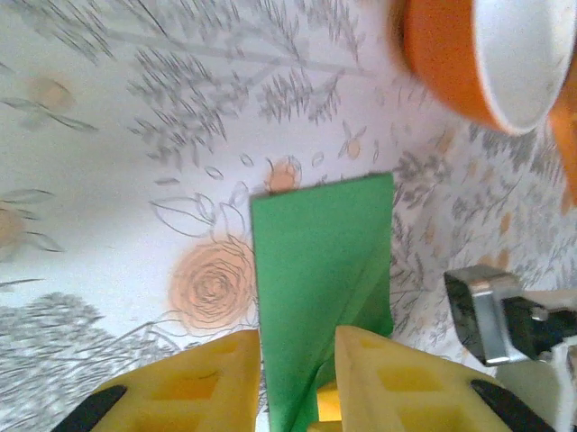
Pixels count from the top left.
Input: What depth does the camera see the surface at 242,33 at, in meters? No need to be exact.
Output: about 0.14 meters
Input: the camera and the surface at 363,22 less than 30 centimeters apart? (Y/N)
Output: Y
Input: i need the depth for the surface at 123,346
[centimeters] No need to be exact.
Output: about 13 centimeters
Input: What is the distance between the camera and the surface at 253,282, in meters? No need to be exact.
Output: about 0.16 meters
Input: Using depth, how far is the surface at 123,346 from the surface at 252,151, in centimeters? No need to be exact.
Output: about 9 centimeters
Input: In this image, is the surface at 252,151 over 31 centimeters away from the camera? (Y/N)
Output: N
